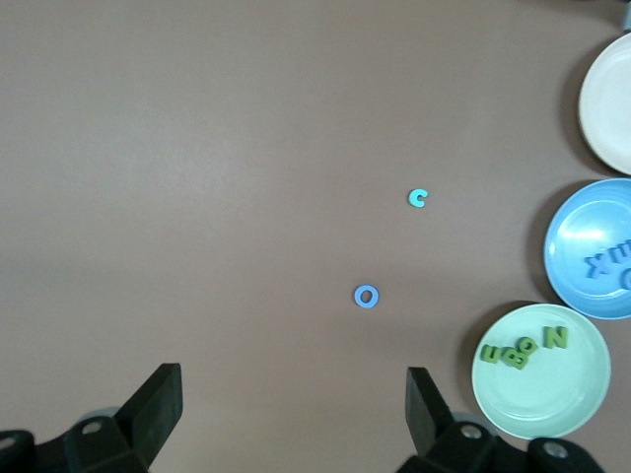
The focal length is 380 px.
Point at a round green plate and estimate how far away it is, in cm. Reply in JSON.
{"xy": [539, 383], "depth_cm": 55.4}
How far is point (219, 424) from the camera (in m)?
0.55
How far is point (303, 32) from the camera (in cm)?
51.6
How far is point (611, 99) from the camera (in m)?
0.54
